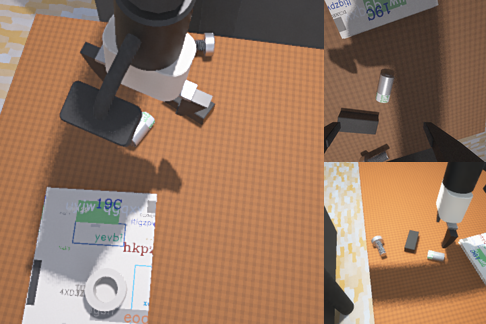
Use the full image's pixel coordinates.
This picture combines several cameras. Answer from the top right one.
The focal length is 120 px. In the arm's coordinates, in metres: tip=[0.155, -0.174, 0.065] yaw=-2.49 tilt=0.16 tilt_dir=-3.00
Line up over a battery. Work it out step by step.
Battery: pixel (384, 87)
Where the gripper would land: (378, 92)
Offset right in the picture ≈ 0.010 m
Offset up in the picture ≈ 0.010 m
Picture right, in the arm's axes = (cos(yaw), sin(yaw)) = (cos(-2.49), sin(-2.49)) = (-0.795, -0.606)
Picture up, in the arm's axes = (-sin(yaw), cos(yaw)) = (0.606, -0.795)
Move = offset right * picture right + offset up * picture up = 0.010 * (-0.795, -0.606) + 0.010 * (0.606, -0.795) = (-0.002, -0.014) m
New position = tip + move = (0.155, -0.174) + (-0.002, -0.014) = (0.153, -0.188) m
Length of the move = sqrt((-0.002)^2 + (-0.014)^2) = 0.014 m
Already lined up (within 0.02 m)? 0.014 < 0.02, so yes
